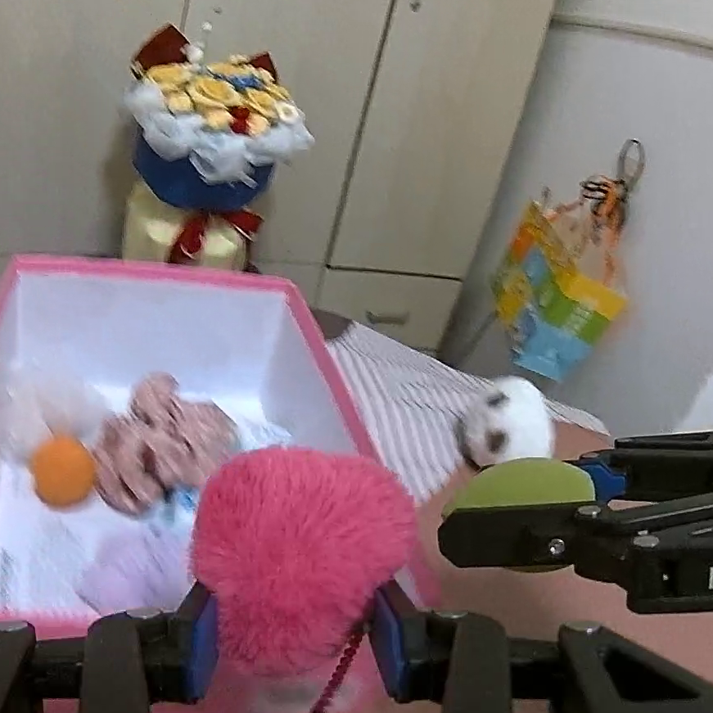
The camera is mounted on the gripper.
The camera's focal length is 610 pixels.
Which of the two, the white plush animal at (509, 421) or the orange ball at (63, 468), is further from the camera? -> the white plush animal
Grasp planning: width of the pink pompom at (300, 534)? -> 1.9 inches
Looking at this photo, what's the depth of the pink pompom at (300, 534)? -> 5.3 inches
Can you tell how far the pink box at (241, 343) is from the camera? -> 18.1 inches
